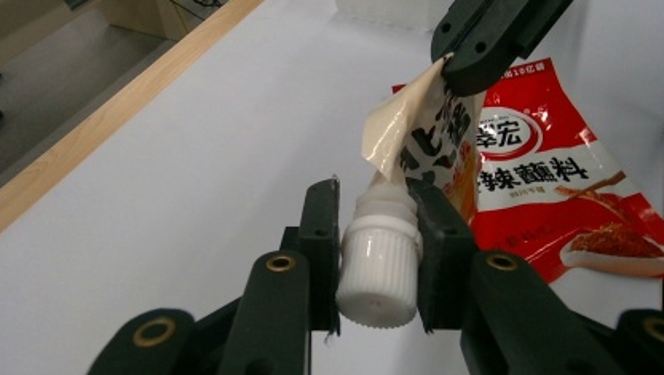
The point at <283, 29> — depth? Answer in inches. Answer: Approximately 18.1 inches.
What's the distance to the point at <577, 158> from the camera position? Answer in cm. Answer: 28.3 centimetres or so.
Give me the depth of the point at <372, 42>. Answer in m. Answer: Depth: 0.419 metres.
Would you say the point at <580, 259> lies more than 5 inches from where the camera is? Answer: Yes
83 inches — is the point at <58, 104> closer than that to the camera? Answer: Yes
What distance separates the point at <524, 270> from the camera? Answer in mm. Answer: Approximately 68 millimetres.
